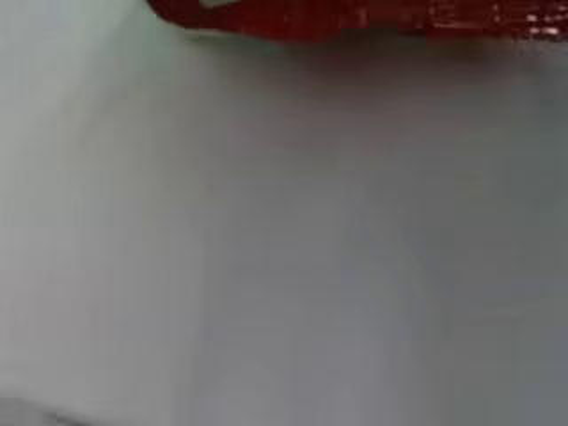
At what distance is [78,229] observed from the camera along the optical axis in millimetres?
262

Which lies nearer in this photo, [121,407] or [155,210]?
[121,407]

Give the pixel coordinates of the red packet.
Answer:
(355, 16)

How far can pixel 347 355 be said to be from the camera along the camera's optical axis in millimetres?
235

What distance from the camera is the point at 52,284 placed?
24.7 centimetres

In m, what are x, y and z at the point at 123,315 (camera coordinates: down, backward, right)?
(0.045, -0.241, -0.073)

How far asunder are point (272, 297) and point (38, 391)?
10.5 cm

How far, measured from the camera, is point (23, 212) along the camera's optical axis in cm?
26.6

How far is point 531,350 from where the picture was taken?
0.786ft

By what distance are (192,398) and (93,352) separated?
0.157ft

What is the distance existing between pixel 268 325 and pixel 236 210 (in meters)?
0.062

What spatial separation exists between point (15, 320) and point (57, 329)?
0.020 meters

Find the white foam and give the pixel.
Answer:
(284, 247)

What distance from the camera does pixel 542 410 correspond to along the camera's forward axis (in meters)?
0.227

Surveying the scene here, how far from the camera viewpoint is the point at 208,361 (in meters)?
0.232

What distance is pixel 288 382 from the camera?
22.8 centimetres

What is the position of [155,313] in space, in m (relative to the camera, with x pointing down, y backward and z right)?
(0.045, -0.242, -0.059)

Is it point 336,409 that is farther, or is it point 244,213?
point 244,213

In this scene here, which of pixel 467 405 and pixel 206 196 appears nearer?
pixel 467 405
